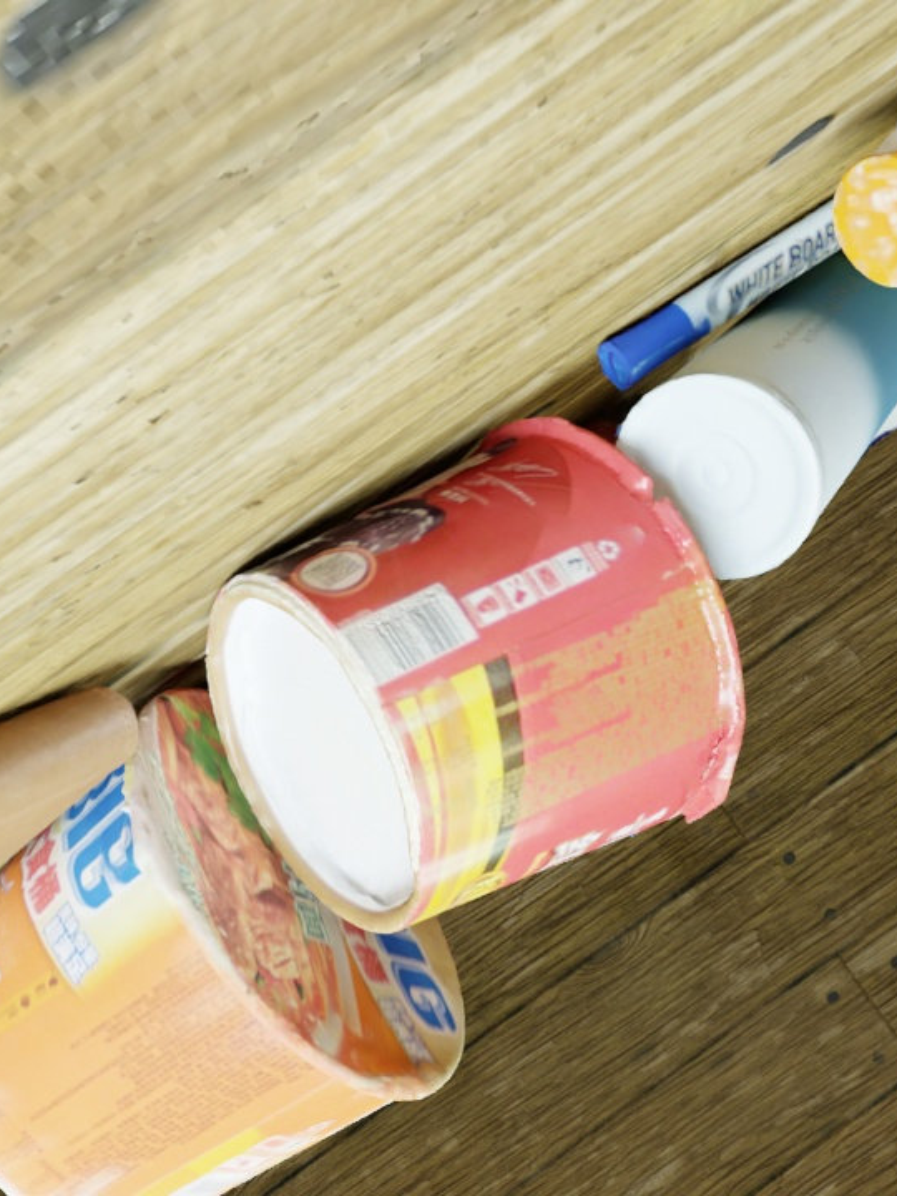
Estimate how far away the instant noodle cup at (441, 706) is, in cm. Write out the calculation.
Edge pixels: (230, 761), (716, 581)
Real span ≈ 15.4 cm
Span in the image = √((716 - 230)² + (761 - 581)²) = 518 px
Focal length ≈ 1520 px
Depth = focal length · real span / span in the image = 1520 · 15.4 / 518 = 45.2 cm
